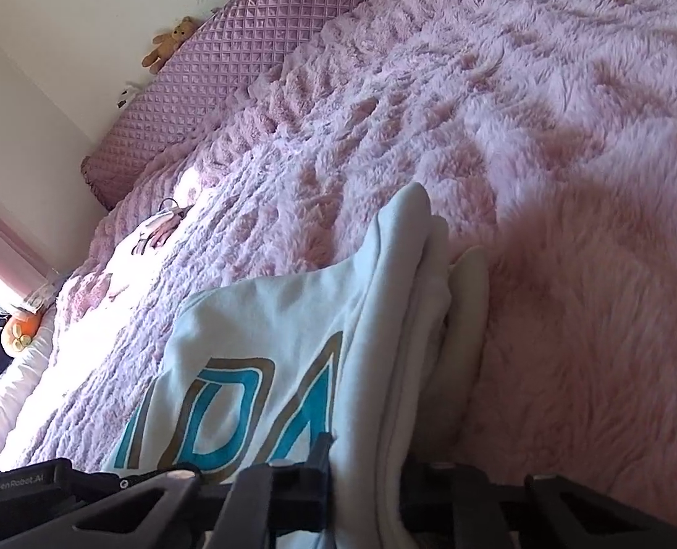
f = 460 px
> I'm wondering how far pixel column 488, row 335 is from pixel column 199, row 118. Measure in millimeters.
1865
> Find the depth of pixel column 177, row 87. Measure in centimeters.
177.1
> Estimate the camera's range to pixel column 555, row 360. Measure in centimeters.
14.7
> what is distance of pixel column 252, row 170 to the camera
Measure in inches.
42.2
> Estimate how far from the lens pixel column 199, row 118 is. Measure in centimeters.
179.1
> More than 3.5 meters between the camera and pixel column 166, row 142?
No.
